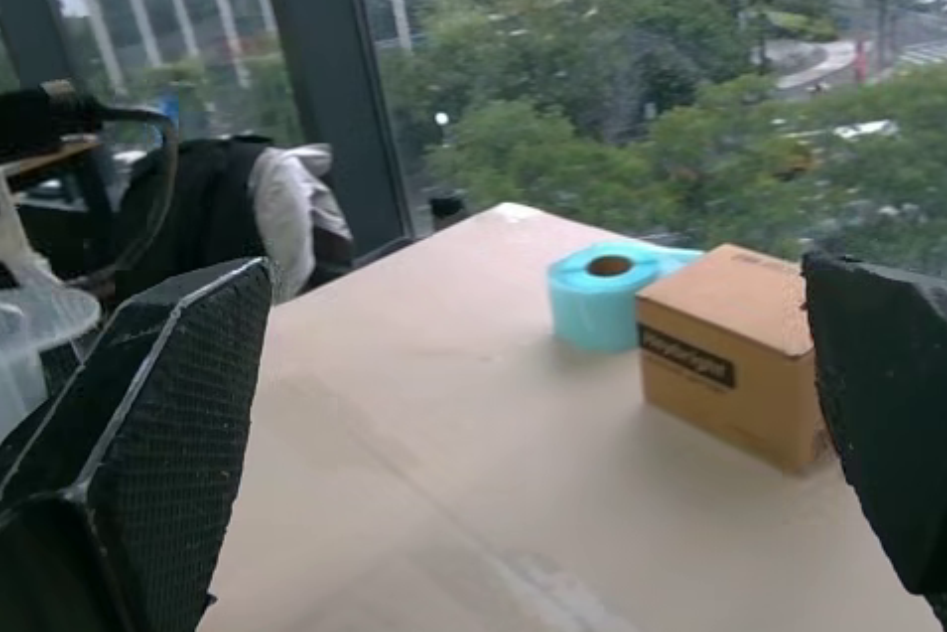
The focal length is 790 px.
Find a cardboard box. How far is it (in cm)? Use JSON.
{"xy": [731, 352], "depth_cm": 46.6}
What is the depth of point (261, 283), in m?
0.10
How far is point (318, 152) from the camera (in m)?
1.16
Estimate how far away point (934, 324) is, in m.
0.07
